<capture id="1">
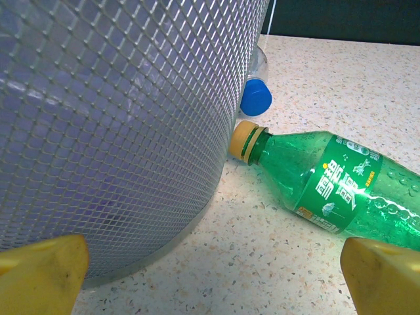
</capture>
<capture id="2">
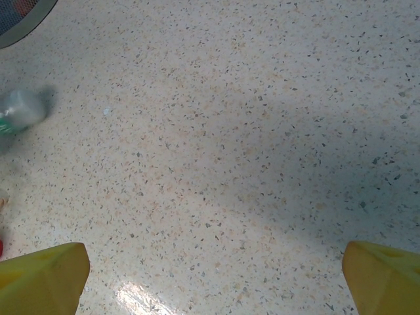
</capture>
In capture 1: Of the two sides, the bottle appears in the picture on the right.
